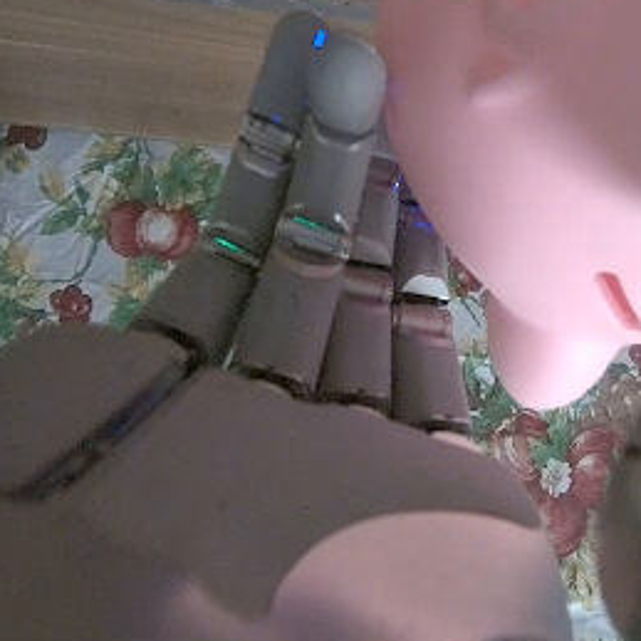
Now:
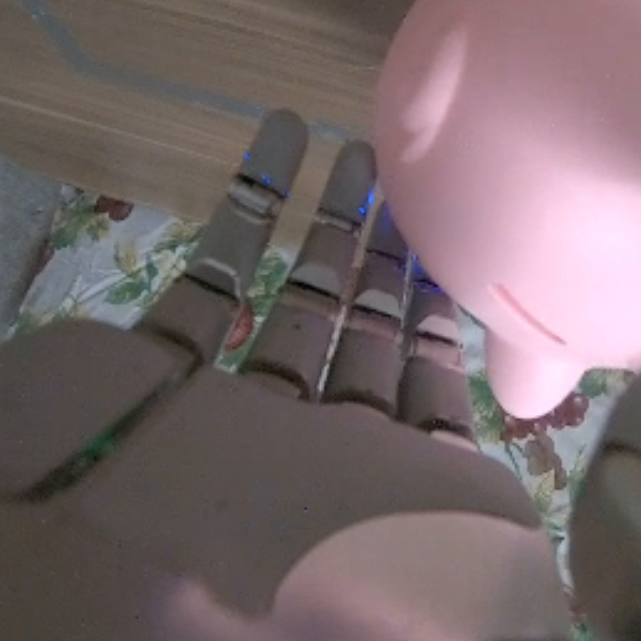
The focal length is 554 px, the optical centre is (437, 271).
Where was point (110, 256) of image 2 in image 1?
[36, 187]
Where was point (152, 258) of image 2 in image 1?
[80, 182]
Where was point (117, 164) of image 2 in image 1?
[18, 83]
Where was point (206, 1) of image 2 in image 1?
out of view
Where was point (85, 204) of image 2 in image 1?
out of view
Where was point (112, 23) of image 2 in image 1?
out of view
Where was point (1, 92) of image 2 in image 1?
out of view
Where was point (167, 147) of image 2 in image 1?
[62, 51]
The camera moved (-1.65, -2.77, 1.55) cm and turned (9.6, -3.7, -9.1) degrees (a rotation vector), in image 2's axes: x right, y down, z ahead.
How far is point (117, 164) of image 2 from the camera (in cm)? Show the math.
Match in image 1: (18, 83)
Lens distortion: small, but non-square pixels can throw off triangulation
Estimated depth ≈ 47.2 cm
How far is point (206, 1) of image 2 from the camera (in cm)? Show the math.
Match in image 1: out of view, so can't triangulate
Estimated depth ≈ 24.8 cm
